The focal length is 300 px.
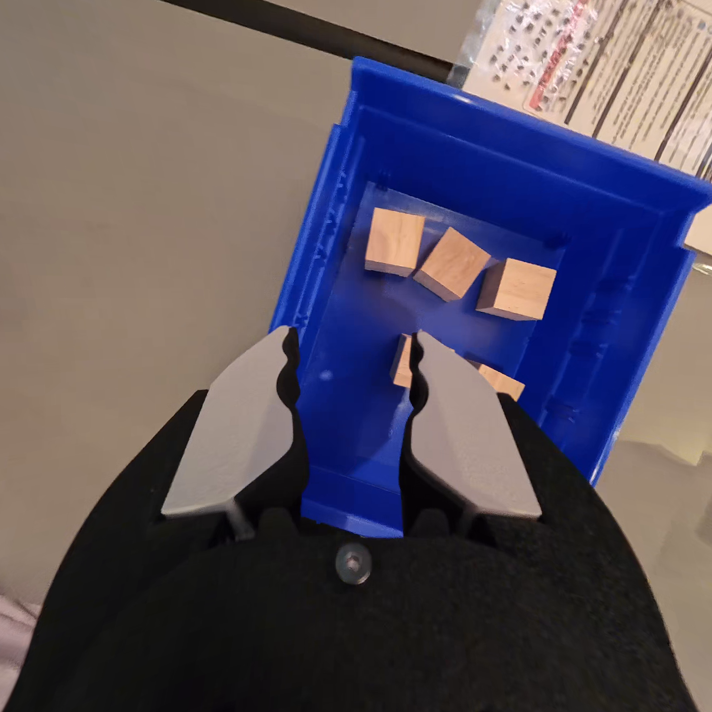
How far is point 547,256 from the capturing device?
0.263 meters

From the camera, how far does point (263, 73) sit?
0.253m

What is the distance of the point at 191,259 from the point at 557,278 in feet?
1.062

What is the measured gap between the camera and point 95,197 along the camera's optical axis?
10.41 inches

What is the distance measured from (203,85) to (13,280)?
244mm

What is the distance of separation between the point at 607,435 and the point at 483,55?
309 mm

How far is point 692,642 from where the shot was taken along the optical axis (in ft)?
1.086

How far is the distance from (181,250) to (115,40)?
178mm

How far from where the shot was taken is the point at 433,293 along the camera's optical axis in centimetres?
26.5

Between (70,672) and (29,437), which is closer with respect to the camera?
(70,672)

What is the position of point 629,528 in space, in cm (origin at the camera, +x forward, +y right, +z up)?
(29.0, 26.6, -16.8)

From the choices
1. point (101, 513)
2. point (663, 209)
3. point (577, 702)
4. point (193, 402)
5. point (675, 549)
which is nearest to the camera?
point (577, 702)

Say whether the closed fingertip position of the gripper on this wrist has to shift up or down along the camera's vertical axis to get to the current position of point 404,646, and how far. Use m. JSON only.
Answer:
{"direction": "down", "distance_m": 0.049}

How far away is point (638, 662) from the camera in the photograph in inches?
1.67

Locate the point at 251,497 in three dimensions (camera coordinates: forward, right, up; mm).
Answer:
(62, -22, -29)

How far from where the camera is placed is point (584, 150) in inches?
6.47

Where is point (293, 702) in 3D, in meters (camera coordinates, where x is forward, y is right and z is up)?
(0.036, -0.008, -0.042)

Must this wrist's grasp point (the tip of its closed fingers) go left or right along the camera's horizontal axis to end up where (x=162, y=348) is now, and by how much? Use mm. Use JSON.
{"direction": "left", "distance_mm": 179}

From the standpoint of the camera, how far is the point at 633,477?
285 millimetres

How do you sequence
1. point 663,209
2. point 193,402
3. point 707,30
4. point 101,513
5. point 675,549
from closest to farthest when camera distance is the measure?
point 101,513 → point 193,402 → point 663,209 → point 707,30 → point 675,549

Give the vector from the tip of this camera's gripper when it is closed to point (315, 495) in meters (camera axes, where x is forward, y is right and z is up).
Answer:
(0.104, -0.033, -0.126)

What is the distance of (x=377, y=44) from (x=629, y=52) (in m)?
0.209

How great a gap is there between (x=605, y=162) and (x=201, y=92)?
1.011 ft

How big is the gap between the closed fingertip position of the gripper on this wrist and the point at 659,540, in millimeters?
382

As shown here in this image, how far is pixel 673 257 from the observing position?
0.174 metres

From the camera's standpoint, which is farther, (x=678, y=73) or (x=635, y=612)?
(x=678, y=73)

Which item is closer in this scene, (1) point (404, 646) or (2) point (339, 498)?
(1) point (404, 646)
